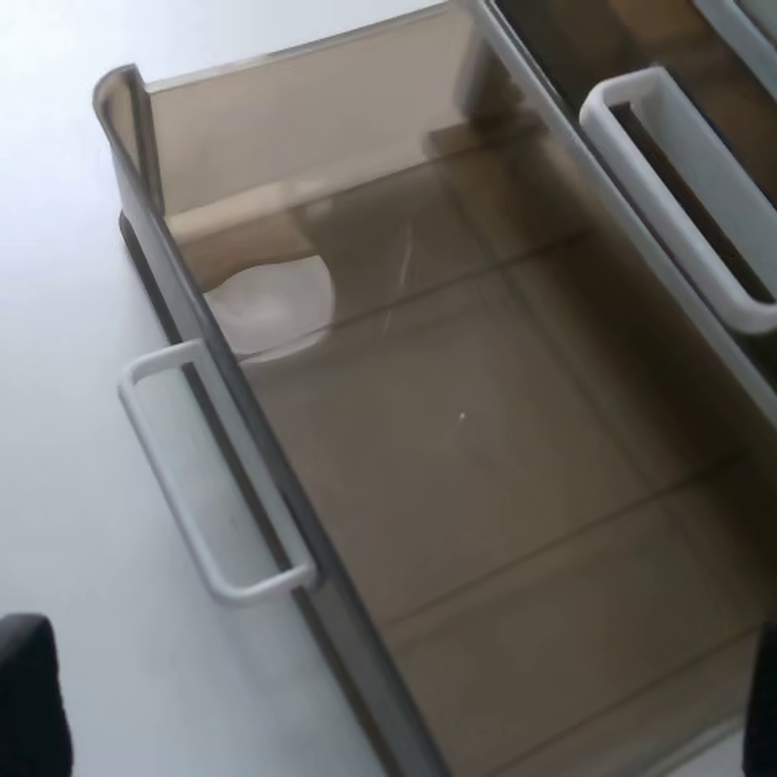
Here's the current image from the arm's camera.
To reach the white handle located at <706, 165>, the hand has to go right.
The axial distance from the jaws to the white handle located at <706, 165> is 0.228 m.
